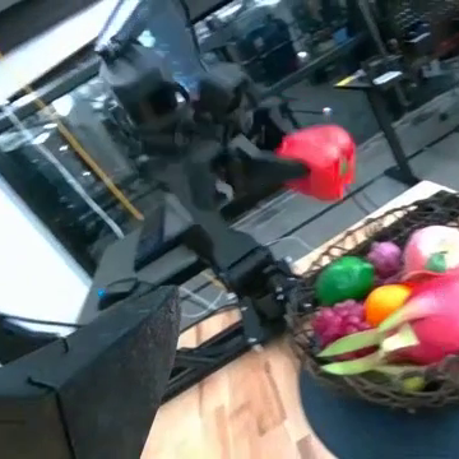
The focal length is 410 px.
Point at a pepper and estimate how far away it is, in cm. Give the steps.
Position in the image: (346, 279)
Edge pixels: (315, 284), (374, 274)
Size in the image = √((374 − 315)² + (284 − 274)²) = 60 px
Physical size ≈ 7.9 cm
Distance = focal length × physical size ÷ size in the image = 410 × 7.9 ÷ 60 = 54.0 cm
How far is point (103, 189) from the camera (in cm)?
362.2
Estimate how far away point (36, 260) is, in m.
3.216
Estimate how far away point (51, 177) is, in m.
3.479
